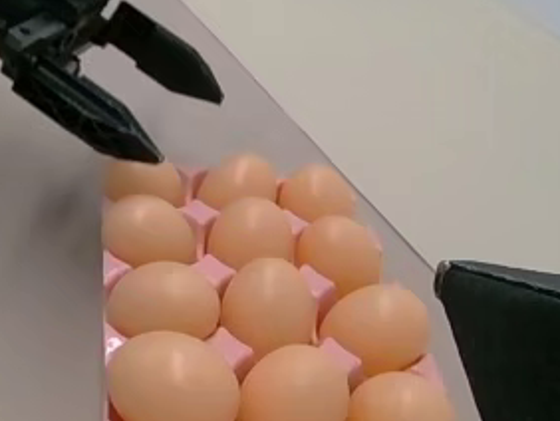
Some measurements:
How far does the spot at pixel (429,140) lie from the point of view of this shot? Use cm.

Approx. 57.4 centimeters

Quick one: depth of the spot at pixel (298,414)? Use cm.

Approx. 28.5 centimeters

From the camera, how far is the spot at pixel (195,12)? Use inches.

Approx. 26.3 inches

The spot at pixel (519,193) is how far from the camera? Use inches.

Approx. 21.3 inches

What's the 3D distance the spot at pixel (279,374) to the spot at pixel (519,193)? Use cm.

Approx. 29.9 centimeters

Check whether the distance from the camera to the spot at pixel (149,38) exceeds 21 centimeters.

Yes

